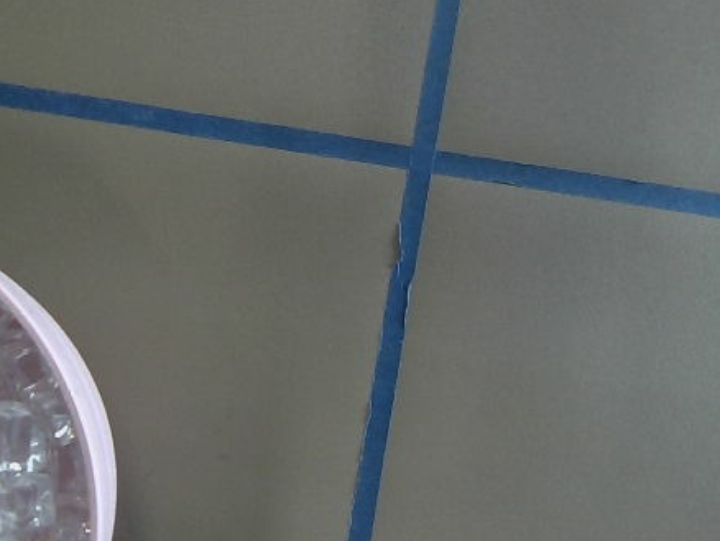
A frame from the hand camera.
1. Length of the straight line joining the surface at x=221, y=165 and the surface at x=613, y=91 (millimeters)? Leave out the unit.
171
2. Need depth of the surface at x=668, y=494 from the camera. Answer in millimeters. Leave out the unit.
321
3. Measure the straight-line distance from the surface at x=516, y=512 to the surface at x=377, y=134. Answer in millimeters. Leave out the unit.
173
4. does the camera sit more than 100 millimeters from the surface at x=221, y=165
yes
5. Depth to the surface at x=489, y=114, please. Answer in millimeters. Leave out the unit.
329
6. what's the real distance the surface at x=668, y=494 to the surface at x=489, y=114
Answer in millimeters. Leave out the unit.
179
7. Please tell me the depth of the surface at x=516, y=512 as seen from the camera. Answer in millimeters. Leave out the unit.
321
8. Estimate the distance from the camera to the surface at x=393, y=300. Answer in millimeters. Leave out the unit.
325
